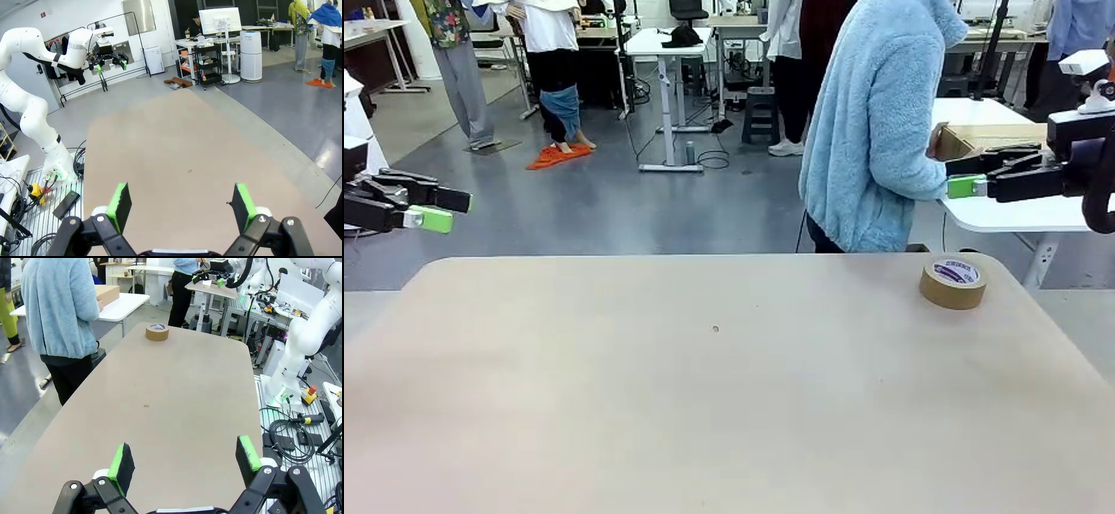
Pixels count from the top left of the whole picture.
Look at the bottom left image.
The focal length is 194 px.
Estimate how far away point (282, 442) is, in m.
0.659
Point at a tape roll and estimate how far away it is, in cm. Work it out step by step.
Position in the image: (157, 331)
Opposite edges: (145, 331), (168, 333)
Apparent size = sqrt((168 - 145)**2 + (333 - 331)**2) = 23 px
True size ~ 10.6 cm
Distance = focal length * true size / apparent size = 194 * 10.6 / 23 = 89.4 cm
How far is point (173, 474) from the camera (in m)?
0.417
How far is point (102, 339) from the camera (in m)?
2.576
